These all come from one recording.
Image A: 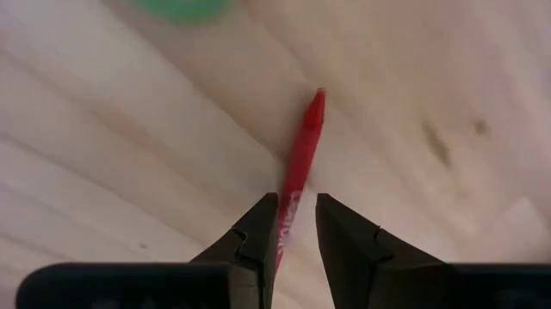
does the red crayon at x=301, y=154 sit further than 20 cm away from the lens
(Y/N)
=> N
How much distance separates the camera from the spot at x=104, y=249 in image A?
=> Somewhere near 11.3 cm.
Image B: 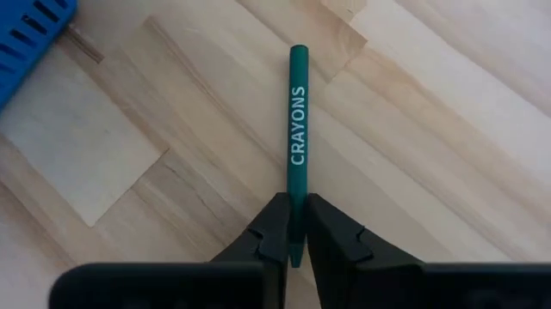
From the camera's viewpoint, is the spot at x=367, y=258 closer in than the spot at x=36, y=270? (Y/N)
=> Y
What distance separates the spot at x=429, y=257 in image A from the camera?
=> 6.4 cm, roughly.
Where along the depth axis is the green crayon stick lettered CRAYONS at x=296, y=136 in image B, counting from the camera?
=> The camera is 10.7 cm from the green crayon stick lettered CRAYONS at x=296, y=136 in image B.
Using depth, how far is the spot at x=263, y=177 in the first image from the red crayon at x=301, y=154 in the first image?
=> About 1.7 cm.
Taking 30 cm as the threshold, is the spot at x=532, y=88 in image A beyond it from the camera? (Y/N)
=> N
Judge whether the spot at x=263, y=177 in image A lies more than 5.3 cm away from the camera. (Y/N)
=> Y
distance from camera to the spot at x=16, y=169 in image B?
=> Roughly 11.4 cm.
